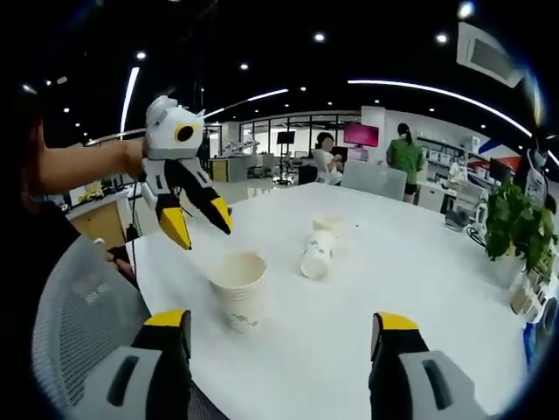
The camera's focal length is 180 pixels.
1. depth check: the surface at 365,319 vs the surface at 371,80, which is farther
The surface at 371,80.
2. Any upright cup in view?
Yes.
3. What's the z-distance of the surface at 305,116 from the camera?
5223mm.
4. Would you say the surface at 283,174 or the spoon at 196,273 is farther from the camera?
Can't see any spoon.
